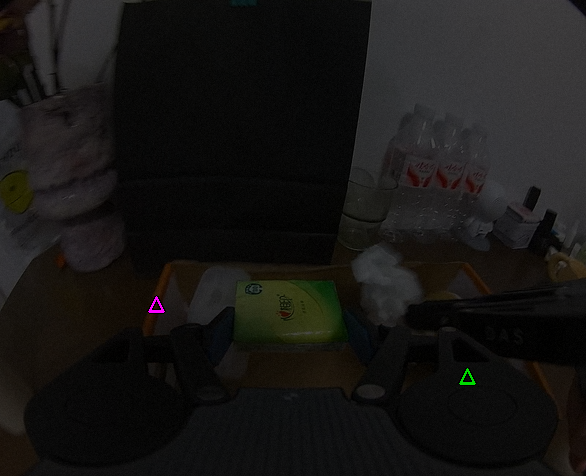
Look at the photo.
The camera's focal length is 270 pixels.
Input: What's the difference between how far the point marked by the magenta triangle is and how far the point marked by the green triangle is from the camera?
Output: 13.3 cm.
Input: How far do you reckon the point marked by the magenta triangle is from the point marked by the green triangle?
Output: 20.3 cm.
